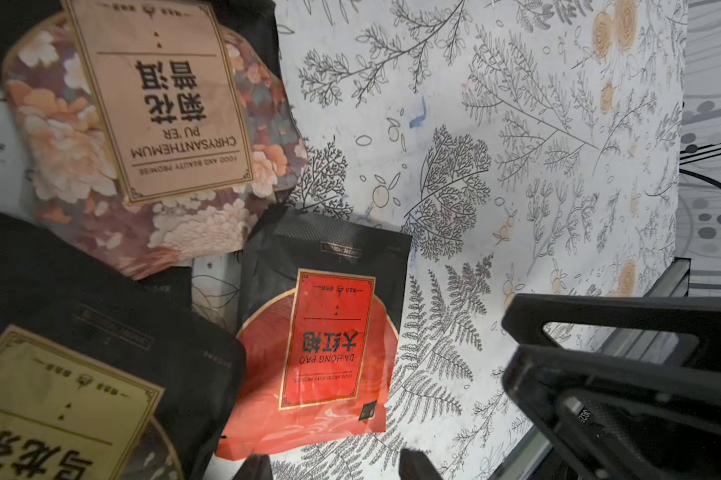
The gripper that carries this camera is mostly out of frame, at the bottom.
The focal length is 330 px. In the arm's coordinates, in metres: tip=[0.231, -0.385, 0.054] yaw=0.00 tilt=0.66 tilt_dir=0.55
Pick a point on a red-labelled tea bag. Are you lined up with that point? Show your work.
Red-labelled tea bag: pixel (323, 359)
Spot straight below the gripper: (277, 410)
Offset right in the image ≈ 0.020 m
Offset up in the image ≈ 0.014 m
Image right, in the arm's axes = (cos(yaw), sin(yaw)) = (cos(0.00), sin(0.00)) = (1.000, 0.000)
Image up, in the arm's axes = (-sin(yaw), cos(yaw)) = (0.000, 1.000)
Move = offset right × image right + offset up × image up = 0.020 × (1.000, 0.000) + 0.014 × (0.000, 1.000) = (0.020, 0.014) m
Goal = tip + move = (0.231, -0.385) + (0.020, 0.014) = (0.251, -0.371) m
Distance to move = √(0.020² + 0.014²) = 0.024 m
Lined up (within 0.02 m)? 0.024 ≥ 0.02, so no
